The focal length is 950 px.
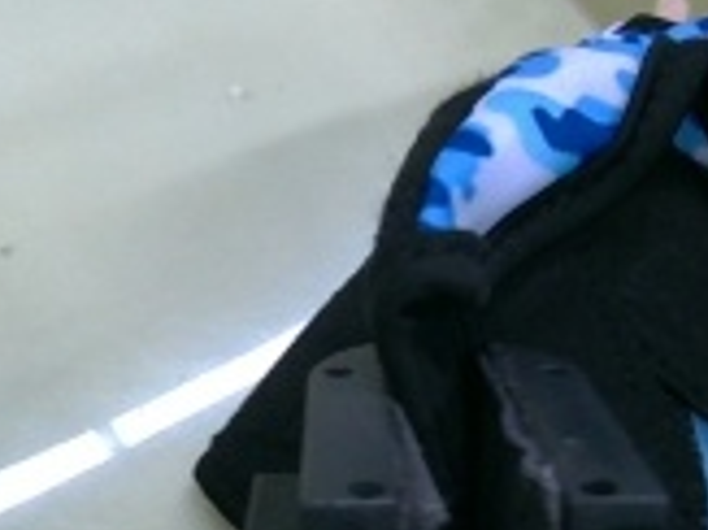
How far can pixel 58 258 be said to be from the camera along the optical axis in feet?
0.591

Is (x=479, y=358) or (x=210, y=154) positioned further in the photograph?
(x=210, y=154)

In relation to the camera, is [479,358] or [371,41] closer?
[479,358]

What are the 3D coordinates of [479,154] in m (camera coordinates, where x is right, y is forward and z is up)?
(0.013, 0.100, 0.011)

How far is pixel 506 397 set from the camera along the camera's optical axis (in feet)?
0.280

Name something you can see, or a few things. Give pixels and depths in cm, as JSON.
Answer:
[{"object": "blue camouflage glove", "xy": [658, 271], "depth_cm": 10.2}]

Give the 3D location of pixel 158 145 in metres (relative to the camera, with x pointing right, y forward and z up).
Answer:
(-0.040, 0.199, 0.024)

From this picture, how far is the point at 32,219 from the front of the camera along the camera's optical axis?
0.183 meters

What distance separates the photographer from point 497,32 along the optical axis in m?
0.239

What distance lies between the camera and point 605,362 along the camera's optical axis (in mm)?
98

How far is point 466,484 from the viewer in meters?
0.090

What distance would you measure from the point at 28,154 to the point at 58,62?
24 millimetres

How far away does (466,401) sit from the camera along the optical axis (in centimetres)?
9.2

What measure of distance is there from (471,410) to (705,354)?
2.7cm

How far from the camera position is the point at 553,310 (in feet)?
0.329

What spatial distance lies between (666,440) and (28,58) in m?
0.157

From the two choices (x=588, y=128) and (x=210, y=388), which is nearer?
(x=588, y=128)

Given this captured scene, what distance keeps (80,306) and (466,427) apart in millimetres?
106
